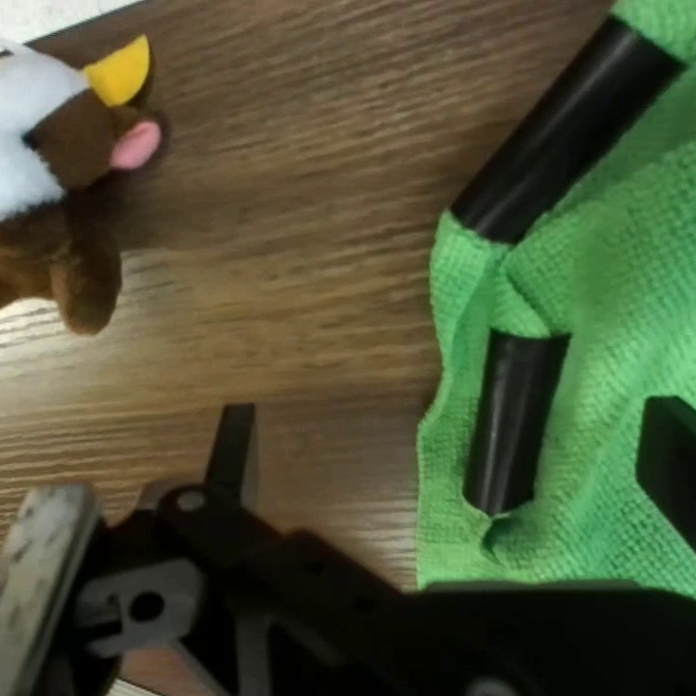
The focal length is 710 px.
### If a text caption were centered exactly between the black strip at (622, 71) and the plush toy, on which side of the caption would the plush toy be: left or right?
left

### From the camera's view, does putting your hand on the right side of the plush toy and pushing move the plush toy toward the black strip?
no

